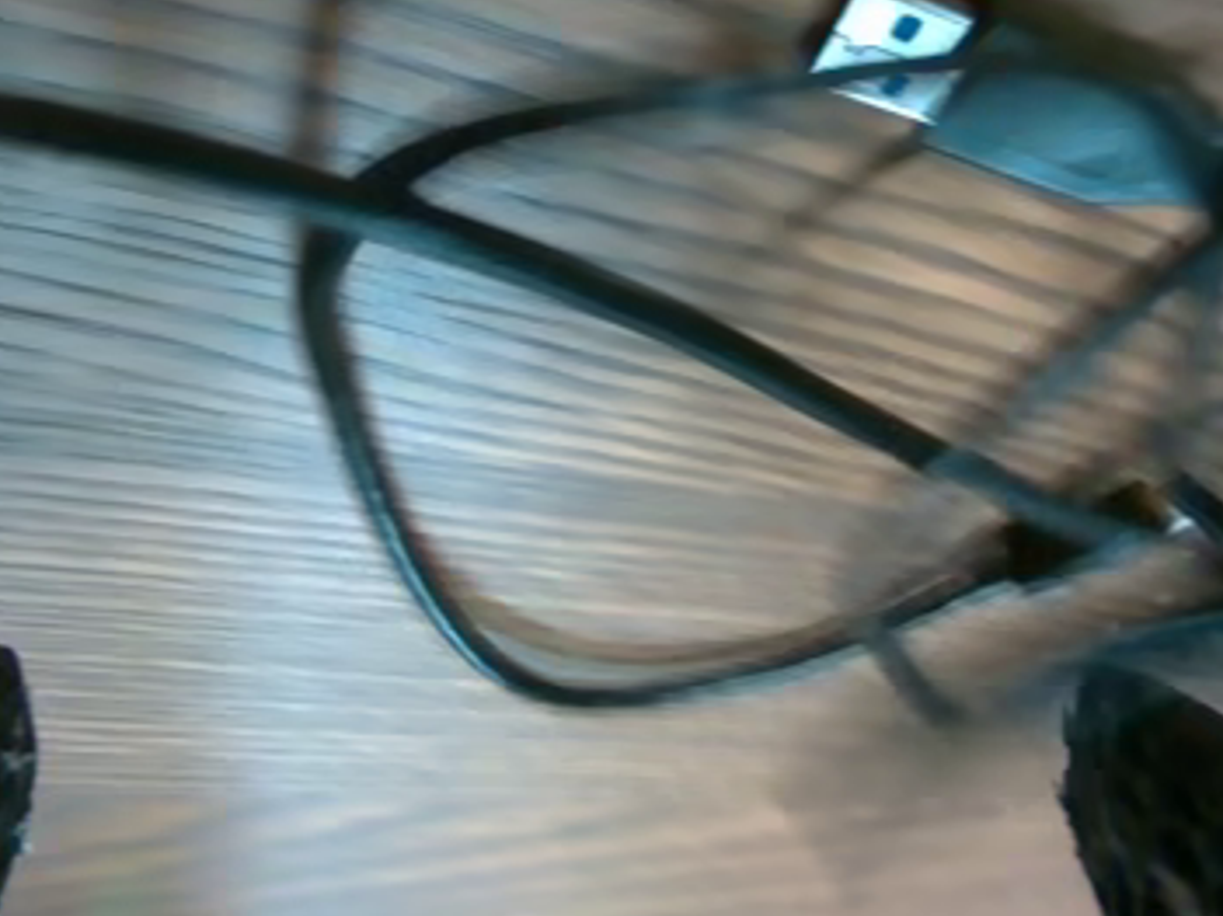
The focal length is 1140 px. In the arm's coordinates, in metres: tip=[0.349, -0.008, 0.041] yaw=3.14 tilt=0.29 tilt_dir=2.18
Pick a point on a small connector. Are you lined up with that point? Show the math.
Small connector: at (897, 26)
Spot straight below the gripper: (485, 330)
Error right in the picture: about 0.043 m
Error up in the picture: about 0.036 m
Picture right, in the arm's axes = (cos(yaw), sin(yaw)) = (cos(3.14), sin(3.14)) = (-1.000, 0.002)
Picture up, in the arm's axes = (-sin(yaw), cos(yaw)) = (-0.002, -1.000)
Move = error right * picture right + error up * picture up = 0.043 * (-1.000, 0.002) + 0.036 * (-0.002, -1.000) = (-0.043, -0.036) m
Target = tip + move = (0.349, -0.008) + (-0.043, -0.036) = (0.306, -0.044) m
Distance to move = sqrt((-0.043)^2 + (-0.036)^2) = 0.056 m
Lined up (within 0.02 m)? 0.056 >= 0.02, so no
